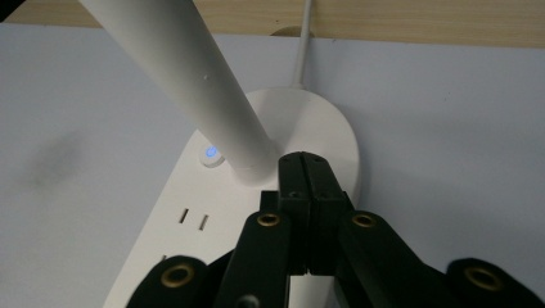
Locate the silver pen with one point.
Silver pen not visible

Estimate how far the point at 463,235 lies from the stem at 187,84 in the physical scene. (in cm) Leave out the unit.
13.6

